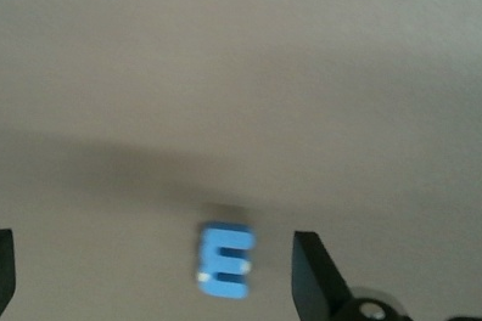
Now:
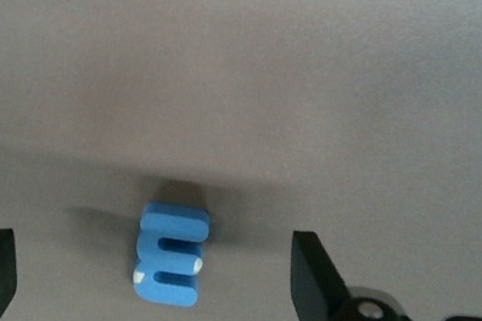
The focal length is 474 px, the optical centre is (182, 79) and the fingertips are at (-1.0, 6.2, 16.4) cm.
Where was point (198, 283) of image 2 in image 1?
[248, 280]
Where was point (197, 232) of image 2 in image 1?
[245, 242]
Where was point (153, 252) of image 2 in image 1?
[214, 258]
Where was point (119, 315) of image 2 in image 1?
[186, 306]
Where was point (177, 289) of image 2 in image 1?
[231, 286]
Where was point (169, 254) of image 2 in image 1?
[226, 259]
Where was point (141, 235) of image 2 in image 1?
[203, 245]
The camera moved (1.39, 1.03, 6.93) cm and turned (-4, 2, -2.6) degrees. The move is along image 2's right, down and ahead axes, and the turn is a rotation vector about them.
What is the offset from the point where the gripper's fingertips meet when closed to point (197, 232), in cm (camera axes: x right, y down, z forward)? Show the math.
In image 1: (245, 242)
Lens distortion: small
Without the rotation = (245, 242) rotated by (4, -2, 2.6) degrees = (221, 208)
Parallax in x = 221 - 197 = 24 px
Pixels from centre = 221 - 182 = 39 px
Depth = (focal length * move right - pixels from centre * move ahead) / parallax = (474 * 1.39 - 39 * 6.93) / 24 = (658.86 - 270.27) / 24 = 388.59 / 24 = 16.2 cm
Right of the camera = (x - centre x) * depth / focal length = (197 - 182) * 16.2 / 474 = 0.5 cm
Down from the camera = (y - centre y) * depth / focal length = (232 - 79) * 16.2 / 474 = 5.2 cm
Offset = (right, down, depth) - fingertips = (0.5, 5.2, 16.2) - (-1.0, 6.2, 16.4) = (1.5, -1.0, -0.2) cm
If I closed now, would that point be between the fingertips? yes
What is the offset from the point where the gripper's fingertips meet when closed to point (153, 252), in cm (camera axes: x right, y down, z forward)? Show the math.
In image 1: (214, 258)
Lens distortion: small
Without the rotation = (214, 258) rotated by (4, -2, 2.6) degrees = (190, 222)
Parallax in x = 190 - 153 = 37 px
Pixels from centre = 190 - 182 = 8 px
Depth = (focal length * move right - pixels from centre * move ahead) / parallax = (474 * 1.39 - 8 * 6.93) / 37 = (658.86 - 55.44) / 37 = 603.42 / 37 = 16.3 cm
Right of the camera = (x - centre x) * depth / focal length = (153 - 182) * 16.3 / 474 = -1.0 cm
Down from the camera = (y - centre y) * depth / focal length = (252 - 79) * 16.3 / 474 = 5.9 cm
Offset = (right, down, depth) - fingertips = (-1.0, 5.9, 16.3) - (-1.0, 6.2, 16.4) = (0.0, -0.3, -0.1) cm
If I closed now, would that point be between the fingertips? yes
